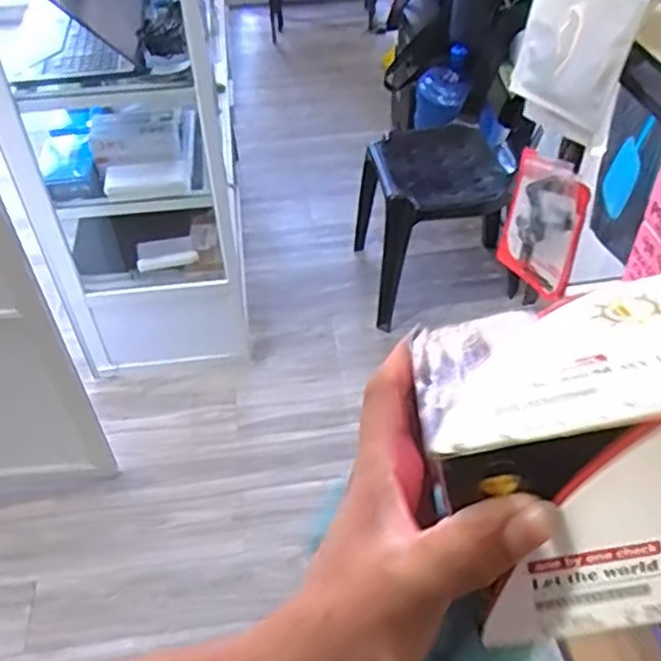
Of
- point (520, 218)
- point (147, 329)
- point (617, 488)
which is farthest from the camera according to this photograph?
point (147, 329)

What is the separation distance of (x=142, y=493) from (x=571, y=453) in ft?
5.012

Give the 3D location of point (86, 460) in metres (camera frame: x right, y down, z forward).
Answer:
(-0.572, 0.305, 1.605)

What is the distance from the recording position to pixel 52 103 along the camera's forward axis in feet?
4.413

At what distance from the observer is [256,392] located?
183.6 cm

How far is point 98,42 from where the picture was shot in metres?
1.356

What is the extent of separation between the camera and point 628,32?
54.7cm

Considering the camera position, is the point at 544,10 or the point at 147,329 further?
the point at 147,329

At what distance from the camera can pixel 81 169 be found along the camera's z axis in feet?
4.724

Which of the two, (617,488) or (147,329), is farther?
(147,329)

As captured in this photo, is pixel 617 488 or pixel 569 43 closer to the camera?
pixel 617 488

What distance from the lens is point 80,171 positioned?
56.39 inches

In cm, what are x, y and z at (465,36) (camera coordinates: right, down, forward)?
(41.6, -90.8, 211.8)

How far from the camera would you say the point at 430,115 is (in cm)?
218.7

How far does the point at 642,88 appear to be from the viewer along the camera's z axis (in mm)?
573

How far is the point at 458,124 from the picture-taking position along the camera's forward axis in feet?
6.015

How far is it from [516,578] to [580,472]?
0.171 feet

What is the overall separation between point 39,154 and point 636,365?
1.560m

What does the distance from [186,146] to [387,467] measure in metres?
1.357

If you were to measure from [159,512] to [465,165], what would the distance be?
1167 millimetres

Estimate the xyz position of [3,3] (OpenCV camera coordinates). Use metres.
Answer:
(-0.869, -0.867, 1.821)

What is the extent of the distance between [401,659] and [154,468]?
149.7 cm

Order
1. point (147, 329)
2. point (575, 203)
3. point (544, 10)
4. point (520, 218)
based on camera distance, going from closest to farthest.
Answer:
point (544, 10) → point (575, 203) → point (520, 218) → point (147, 329)
